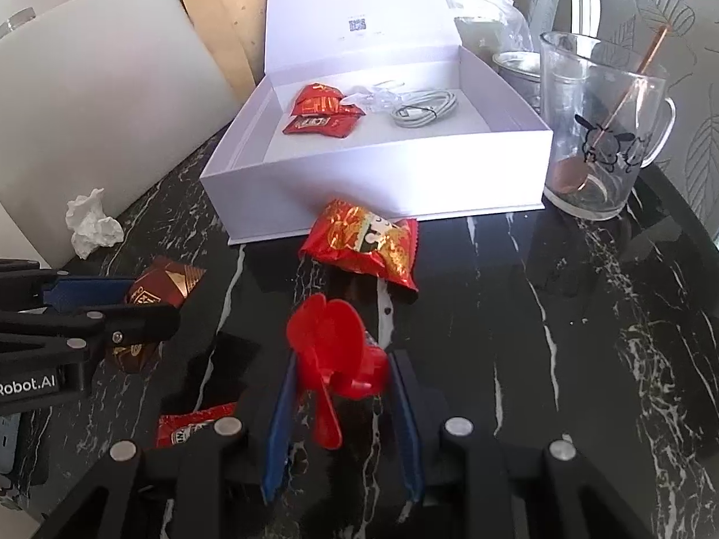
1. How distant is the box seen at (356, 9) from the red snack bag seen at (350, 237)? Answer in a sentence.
The real-world distance between the red snack bag seen at (350, 237) and the box seen at (356, 9) is approximately 333 mm.
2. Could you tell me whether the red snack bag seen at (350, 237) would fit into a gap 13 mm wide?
No
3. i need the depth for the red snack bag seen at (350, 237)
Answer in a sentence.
Looking through the camera, the red snack bag seen at (350, 237) is about 187 mm away.
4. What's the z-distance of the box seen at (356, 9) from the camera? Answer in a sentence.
Looking through the camera, the box seen at (356, 9) is about 343 mm away.
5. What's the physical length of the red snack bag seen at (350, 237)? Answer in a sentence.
The estimate for the length of the red snack bag seen at (350, 237) is 58 mm.
